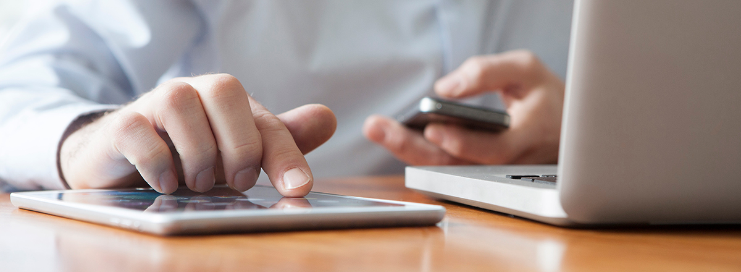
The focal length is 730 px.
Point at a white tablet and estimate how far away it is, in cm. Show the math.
Position in the image: (223, 209)
Edge pixels: (10, 200), (443, 215)
Span in the image = √((443 - 10)² + (215 - 200)²) = 433 px
Physical span ≈ 21.0 cm
Distance = focal length · physical span / span in the image = 730 · 21.0 / 433 = 35.4 cm
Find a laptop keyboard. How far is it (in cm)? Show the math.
Position in the image: (535, 178)
Edge pixels: (504, 176), (556, 180)
Span in the image = √((556 - 504)² + (180 - 176)²) = 52 px
Physical span ≈ 3.0 cm
Distance = focal length · physical span / span in the image = 730 · 3.0 / 52 = 42.1 cm
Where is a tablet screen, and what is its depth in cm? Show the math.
Position in the image: (212, 200)
Edge pixels: (55, 197), (389, 203)
Span in the image = √((389 - 55)² + (203 - 197)²) = 334 px
Physical span ≈ 18.1 cm
Distance = focal length · physical span / span in the image = 730 · 18.1 / 334 = 39.6 cm
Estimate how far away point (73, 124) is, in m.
0.596
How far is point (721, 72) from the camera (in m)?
0.337
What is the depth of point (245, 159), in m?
0.428
